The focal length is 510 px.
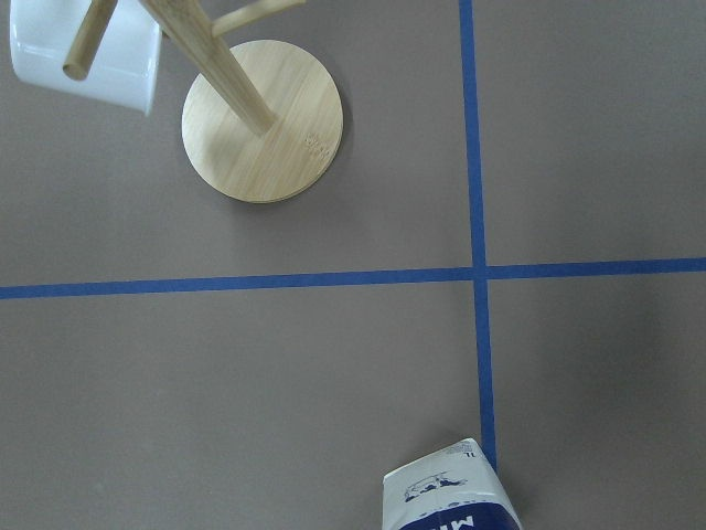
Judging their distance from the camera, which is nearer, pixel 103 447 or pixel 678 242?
pixel 678 242

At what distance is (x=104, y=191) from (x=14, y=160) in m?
0.085

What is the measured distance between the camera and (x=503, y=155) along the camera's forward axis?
386 millimetres

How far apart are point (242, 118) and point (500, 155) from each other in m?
0.192

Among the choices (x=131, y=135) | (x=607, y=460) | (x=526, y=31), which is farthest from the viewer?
(x=131, y=135)

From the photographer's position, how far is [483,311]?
0.380m

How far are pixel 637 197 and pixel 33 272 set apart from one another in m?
0.473

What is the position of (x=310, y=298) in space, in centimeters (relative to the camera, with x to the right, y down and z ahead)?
(-3.3, 2.4, 39.2)

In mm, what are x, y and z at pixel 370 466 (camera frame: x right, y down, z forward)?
(13, 148, 381)

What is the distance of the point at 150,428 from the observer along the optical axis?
1.304 feet

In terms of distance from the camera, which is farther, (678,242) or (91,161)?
(91,161)

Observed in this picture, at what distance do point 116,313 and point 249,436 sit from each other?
0.144 m

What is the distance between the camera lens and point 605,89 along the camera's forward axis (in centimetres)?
38.2

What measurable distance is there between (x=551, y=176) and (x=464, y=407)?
0.184m

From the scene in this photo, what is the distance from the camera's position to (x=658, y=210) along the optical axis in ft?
1.224

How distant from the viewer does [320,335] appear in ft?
1.280

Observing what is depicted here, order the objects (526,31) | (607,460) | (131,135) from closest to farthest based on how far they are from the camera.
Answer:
(607,460) < (526,31) < (131,135)

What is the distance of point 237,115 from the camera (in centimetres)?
36.0

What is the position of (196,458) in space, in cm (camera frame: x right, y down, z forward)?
(-12.0, 14.7, 39.3)

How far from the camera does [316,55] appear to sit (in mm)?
404

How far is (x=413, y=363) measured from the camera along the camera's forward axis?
38.2 centimetres

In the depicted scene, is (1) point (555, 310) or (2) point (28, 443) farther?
(2) point (28, 443)

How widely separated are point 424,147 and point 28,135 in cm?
32.7
